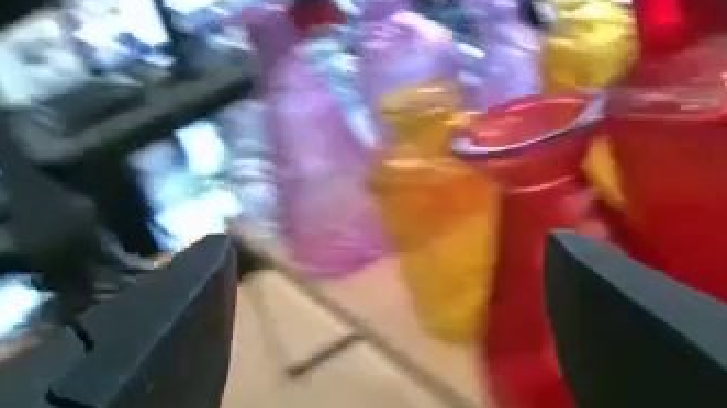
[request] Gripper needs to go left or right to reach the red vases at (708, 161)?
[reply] Going by the photo, right.
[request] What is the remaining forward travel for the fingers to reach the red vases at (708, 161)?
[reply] 9.3 cm ahead.
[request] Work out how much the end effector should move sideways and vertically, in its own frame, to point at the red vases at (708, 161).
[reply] Move 9.8 cm to the right and 2.1 cm down.
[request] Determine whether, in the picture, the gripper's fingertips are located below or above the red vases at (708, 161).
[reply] In the picture, the gripper's fingertips are below the red vases at (708, 161).
